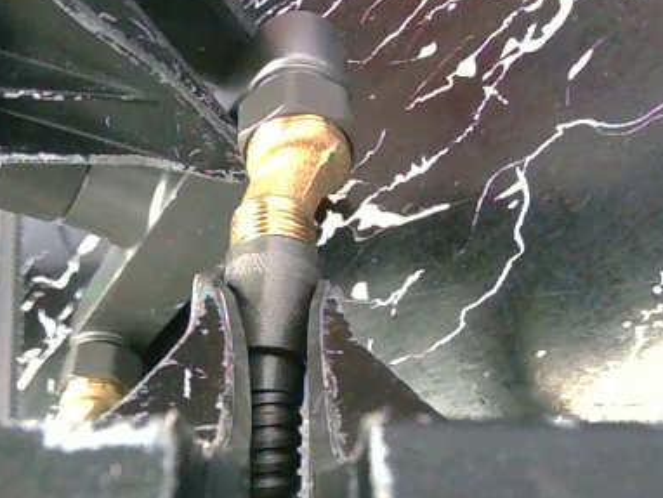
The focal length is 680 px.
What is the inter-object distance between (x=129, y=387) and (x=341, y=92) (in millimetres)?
149

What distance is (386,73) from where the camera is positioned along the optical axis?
251 mm

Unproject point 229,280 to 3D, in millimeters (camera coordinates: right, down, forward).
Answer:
(-22, 6, 145)

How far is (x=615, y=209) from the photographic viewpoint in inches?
6.98

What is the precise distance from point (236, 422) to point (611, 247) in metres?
0.122

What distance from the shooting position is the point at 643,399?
0.158 meters

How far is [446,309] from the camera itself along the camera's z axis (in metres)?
0.198

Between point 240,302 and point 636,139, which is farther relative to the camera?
point 636,139

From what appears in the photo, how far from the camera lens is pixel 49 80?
160mm

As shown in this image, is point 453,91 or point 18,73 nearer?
point 18,73

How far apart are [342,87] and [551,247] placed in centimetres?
7.0

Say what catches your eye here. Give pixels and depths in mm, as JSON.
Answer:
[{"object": "hose", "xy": [275, 269], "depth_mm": 140}, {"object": "brass joint", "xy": [292, 169], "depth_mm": 155}]

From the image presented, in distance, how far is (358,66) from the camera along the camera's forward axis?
263 mm

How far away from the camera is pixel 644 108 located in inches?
7.16

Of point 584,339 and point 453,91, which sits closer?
point 584,339

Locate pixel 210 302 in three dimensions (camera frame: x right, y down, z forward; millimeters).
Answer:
(-23, 10, 129)

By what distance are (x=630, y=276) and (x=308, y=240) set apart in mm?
81

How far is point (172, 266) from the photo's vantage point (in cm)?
23.2
